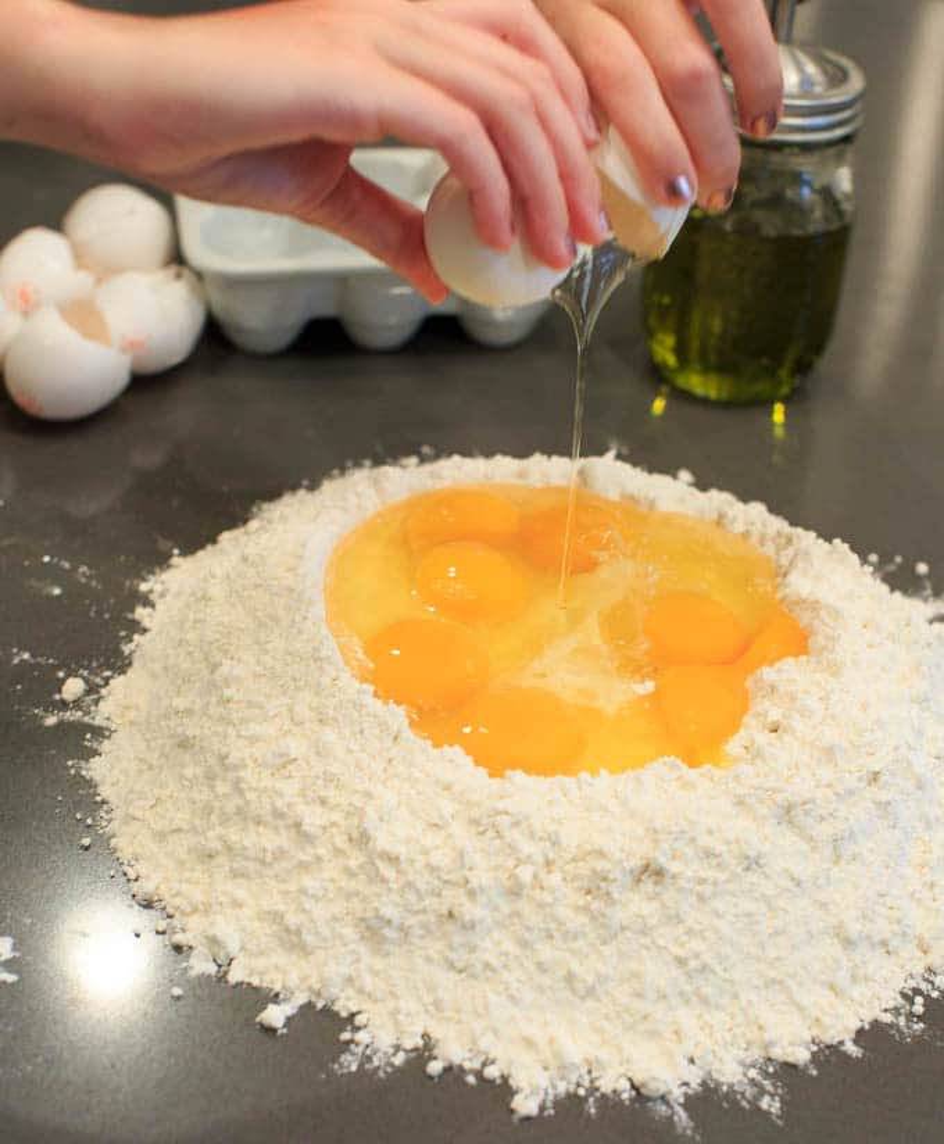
The white eggshell half located at <479, 257> to the egg carton located at <325, 272>, how far? I need it in cm.

22.7 cm

Distance of the egg carton located at <325, 272> from the lens? I need it in cm.

79.7 cm

I'd like to know the distance between the pool of egg located at <546, 655> and the metal jar lid located at <815, 96>. I need it in cm.

24.7 cm

Which one is closer up, the metal jar lid or the pool of egg?

the pool of egg

For this image, determine the depth of the glass jar. I need it in cm.

76.3 cm

